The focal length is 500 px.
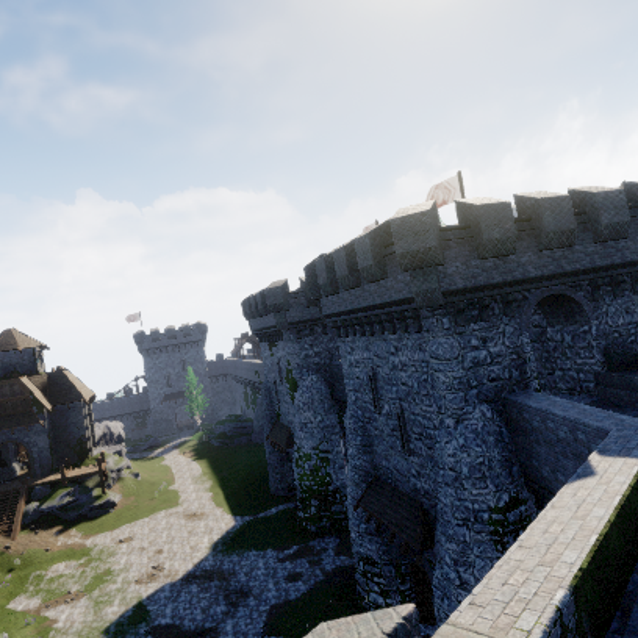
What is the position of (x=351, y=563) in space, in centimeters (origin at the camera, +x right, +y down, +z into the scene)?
(179, 1413, 2979)

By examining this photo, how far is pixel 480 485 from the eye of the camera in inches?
655

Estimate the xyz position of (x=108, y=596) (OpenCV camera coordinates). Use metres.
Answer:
(-12.19, 15.97, 28.98)

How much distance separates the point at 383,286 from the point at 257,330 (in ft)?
83.5

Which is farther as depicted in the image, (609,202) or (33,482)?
(33,482)

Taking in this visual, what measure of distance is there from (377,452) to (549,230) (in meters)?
12.2

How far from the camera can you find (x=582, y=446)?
1342 centimetres

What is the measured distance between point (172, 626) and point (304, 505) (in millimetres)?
12171

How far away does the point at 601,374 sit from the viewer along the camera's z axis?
62.5 feet

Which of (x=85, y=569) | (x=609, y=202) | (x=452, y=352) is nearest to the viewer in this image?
(x=452, y=352)

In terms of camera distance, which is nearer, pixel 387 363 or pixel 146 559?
pixel 387 363

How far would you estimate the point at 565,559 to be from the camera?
6790mm

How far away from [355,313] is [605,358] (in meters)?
9.72

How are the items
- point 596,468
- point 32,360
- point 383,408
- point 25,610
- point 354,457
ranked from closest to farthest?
point 596,468
point 383,408
point 354,457
point 25,610
point 32,360

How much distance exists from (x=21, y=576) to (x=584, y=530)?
37710 millimetres

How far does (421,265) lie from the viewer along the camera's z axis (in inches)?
656

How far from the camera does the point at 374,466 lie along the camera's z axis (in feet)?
79.5

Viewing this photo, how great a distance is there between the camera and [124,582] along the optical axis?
99.9 feet

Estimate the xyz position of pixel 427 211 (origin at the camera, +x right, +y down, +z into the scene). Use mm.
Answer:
(3477, -3487, 16226)

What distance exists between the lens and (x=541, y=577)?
6441 mm

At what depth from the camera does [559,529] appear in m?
7.61

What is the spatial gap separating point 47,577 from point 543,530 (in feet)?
117

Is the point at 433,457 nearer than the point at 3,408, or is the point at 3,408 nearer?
the point at 433,457
